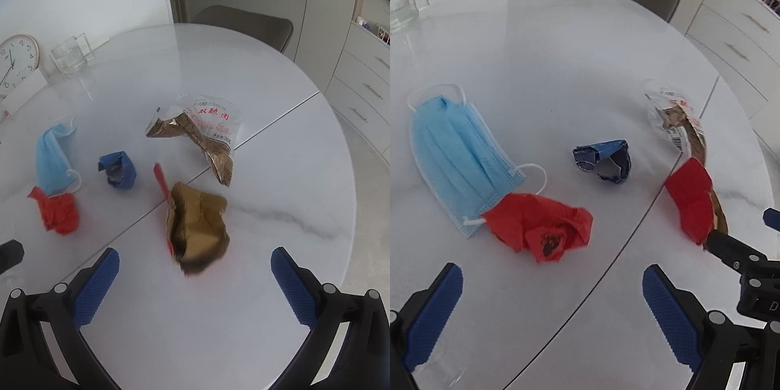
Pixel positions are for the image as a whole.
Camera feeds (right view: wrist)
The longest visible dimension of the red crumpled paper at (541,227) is 7cm.
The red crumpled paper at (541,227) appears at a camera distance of 16cm.
